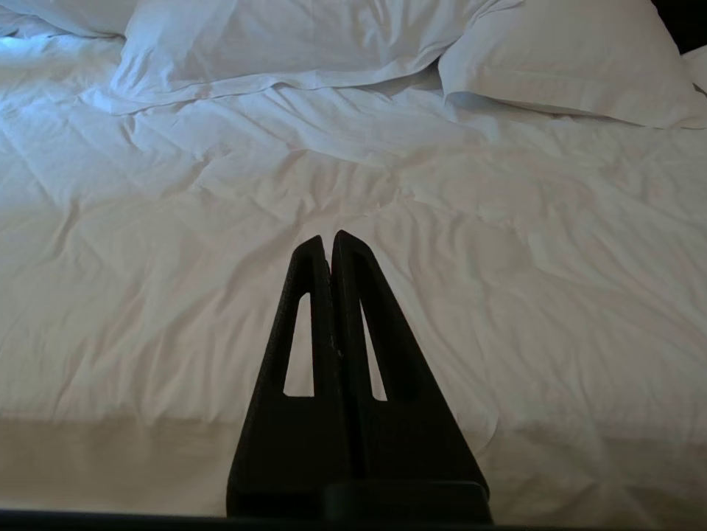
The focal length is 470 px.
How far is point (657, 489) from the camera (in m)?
0.439
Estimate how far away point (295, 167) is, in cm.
71.5
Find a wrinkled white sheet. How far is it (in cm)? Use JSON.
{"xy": [54, 238], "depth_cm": 60.4}
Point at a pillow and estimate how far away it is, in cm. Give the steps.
Position in the image: (571, 56)
Opposite edges: (463, 35), (685, 68)
Span in pixels = sqrt((685 - 463)**2 + (68 - 35)**2) = 224 px
Real span ~ 37.8 cm
Depth = focal length * real span / span in pixels = 470 * 37.8 / 224 = 79.3 cm
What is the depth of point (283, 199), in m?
0.656
